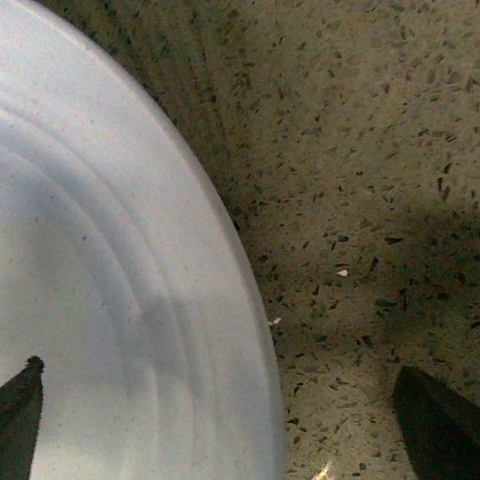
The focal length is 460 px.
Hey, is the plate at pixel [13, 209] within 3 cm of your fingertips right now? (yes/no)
no
